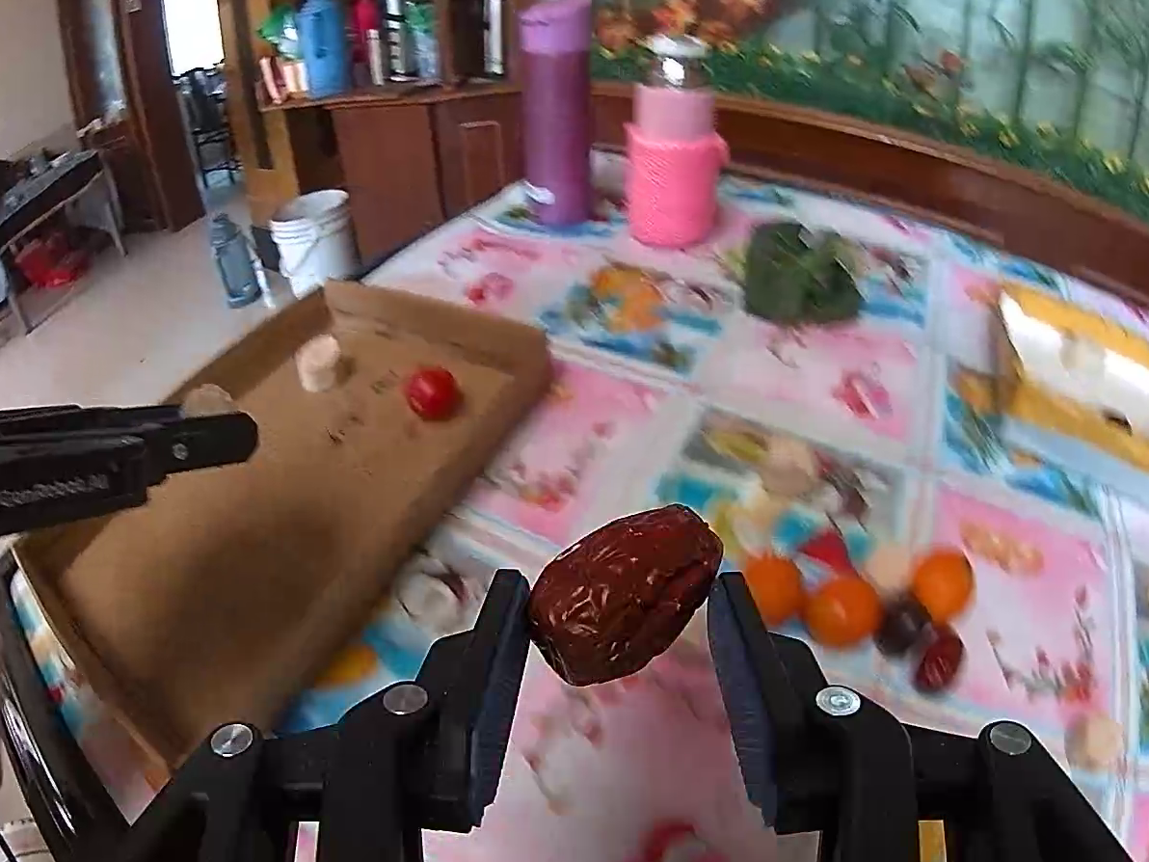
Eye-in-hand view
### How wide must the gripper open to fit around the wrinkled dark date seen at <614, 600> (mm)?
Roughly 29 mm.

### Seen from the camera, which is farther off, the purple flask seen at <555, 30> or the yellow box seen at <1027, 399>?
The purple flask.

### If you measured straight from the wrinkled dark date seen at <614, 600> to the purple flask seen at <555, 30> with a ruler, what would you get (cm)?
Roughly 48.8 cm.

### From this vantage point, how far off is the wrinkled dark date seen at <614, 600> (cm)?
Roughly 11.3 cm.

